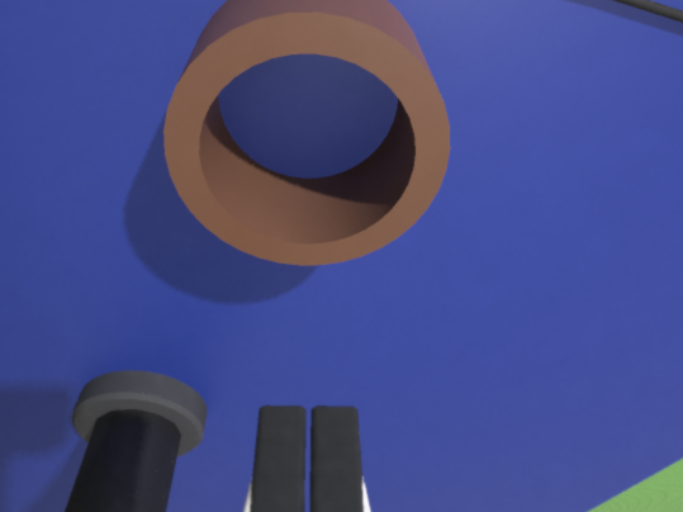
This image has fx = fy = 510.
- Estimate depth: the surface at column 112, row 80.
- 20.6 cm.
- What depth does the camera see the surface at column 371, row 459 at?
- 43.0 cm.
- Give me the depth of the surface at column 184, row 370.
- 33.8 cm.
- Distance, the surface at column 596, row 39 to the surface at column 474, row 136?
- 5.7 cm.
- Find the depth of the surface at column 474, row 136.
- 23.1 cm.
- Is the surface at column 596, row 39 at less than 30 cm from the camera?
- Yep.
